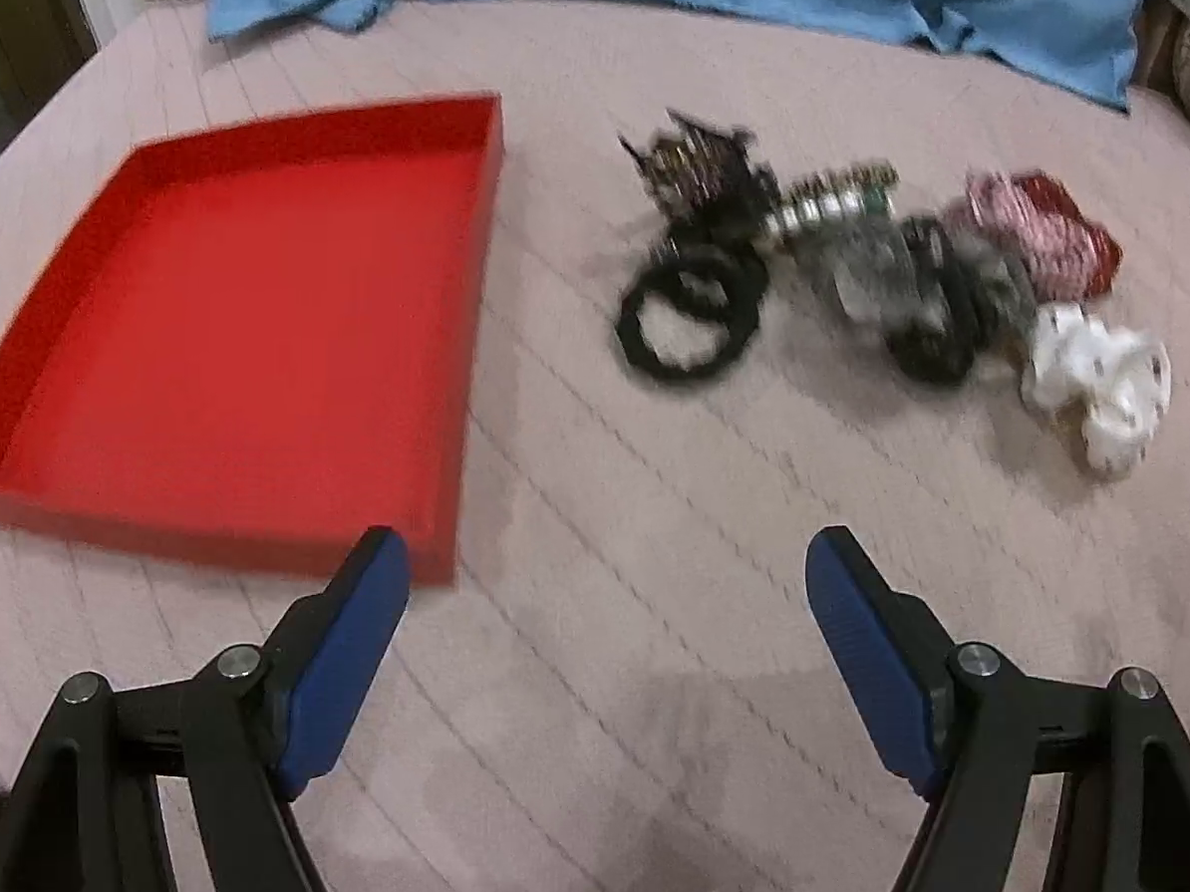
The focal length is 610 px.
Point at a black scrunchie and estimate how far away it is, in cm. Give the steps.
Pixel: (712, 284)
Opposite edges: (619, 314), (758, 314)
Apparent span = 758 − 619 = 139 px
Actual span ≈ 5.4 cm
Distance from the camera = focal length × actual span / apparent span = 610 × 5.4 / 139 = 23.7 cm
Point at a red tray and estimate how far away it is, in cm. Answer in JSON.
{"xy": [235, 365], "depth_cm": 21.4}
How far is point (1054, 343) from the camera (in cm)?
18.3
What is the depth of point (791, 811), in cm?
13.0
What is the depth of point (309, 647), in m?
0.070
